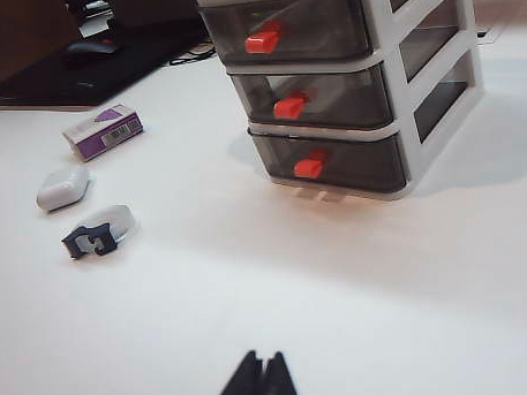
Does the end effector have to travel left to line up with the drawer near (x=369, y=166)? No
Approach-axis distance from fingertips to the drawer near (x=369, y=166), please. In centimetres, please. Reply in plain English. About 24 cm along the axis.
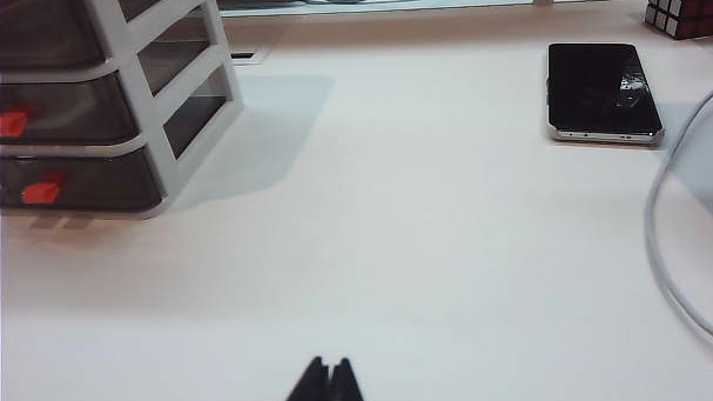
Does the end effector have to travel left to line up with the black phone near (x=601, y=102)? No
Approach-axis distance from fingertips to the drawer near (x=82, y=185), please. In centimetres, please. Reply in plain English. About 22 cm along the axis.
